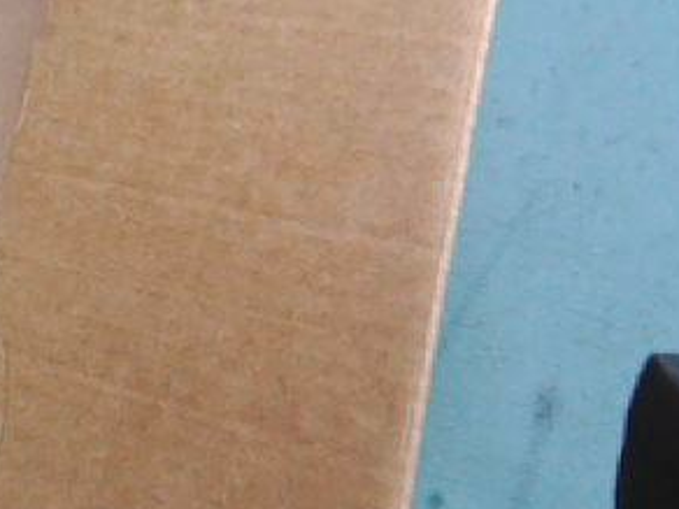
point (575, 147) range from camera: 316 mm
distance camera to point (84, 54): 232 mm
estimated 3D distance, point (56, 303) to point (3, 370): 18 mm
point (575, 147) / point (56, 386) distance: 161 mm
